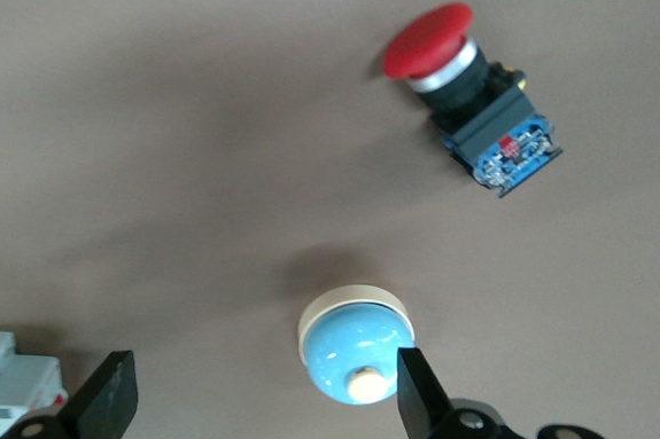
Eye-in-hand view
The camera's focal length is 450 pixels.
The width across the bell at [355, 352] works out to 0.060 meters.
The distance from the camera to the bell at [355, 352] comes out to 0.219 meters.
